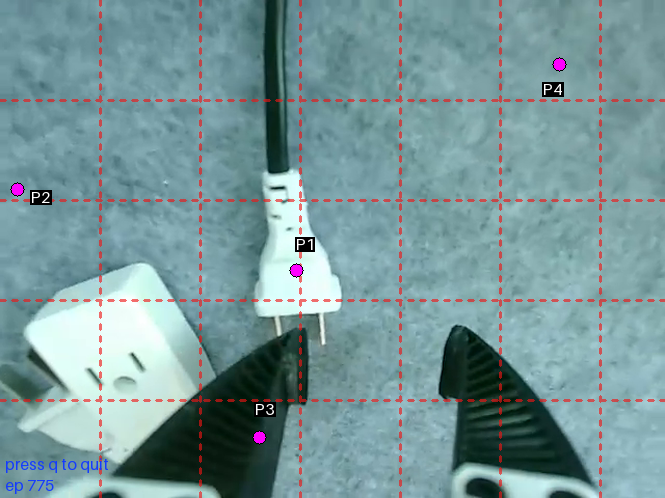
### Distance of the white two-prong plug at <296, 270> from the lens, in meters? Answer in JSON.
{"estimate_m": 0.123}

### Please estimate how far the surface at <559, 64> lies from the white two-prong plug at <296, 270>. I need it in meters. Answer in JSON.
{"estimate_m": 0.088}

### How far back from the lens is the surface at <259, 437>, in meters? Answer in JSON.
{"estimate_m": 0.086}

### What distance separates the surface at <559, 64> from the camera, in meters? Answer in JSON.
{"estimate_m": 0.123}

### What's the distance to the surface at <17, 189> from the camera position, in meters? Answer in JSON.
{"estimate_m": 0.123}

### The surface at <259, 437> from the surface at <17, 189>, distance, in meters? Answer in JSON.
{"estimate_m": 0.094}

